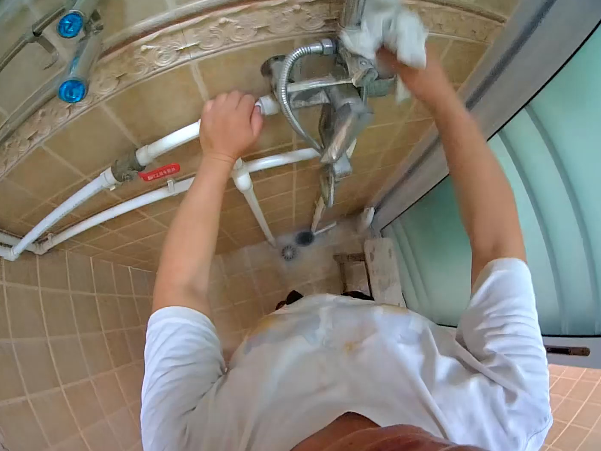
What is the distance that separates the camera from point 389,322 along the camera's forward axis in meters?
0.280

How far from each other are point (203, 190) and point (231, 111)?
0.412 ft

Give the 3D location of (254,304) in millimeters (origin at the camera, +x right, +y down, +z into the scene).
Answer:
(-245, 421, 1333)

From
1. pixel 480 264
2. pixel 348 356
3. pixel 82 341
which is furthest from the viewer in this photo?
pixel 82 341

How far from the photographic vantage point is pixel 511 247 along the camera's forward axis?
0.241m

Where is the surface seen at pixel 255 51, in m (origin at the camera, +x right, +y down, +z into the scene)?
(-0.065, -0.251, 0.314)

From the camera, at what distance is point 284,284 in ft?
4.513

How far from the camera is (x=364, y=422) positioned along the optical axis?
15.5cm

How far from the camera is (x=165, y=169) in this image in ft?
1.235

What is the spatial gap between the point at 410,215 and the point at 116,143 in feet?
3.313

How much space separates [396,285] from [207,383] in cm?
90.0

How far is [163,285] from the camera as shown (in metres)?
0.296

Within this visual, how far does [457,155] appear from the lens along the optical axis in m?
0.276

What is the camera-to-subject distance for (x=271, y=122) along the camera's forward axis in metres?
0.527

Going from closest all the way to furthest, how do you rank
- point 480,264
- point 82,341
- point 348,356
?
1. point 348,356
2. point 480,264
3. point 82,341

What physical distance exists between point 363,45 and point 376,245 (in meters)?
0.845

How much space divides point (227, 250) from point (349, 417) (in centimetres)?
124.2

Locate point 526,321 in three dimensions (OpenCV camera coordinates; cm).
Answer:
(22.9, 9.6, 17.7)

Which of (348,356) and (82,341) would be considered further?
(82,341)

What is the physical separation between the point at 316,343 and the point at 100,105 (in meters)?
0.444

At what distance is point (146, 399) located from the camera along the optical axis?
0.188 metres

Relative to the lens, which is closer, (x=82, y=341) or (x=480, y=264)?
(x=480, y=264)
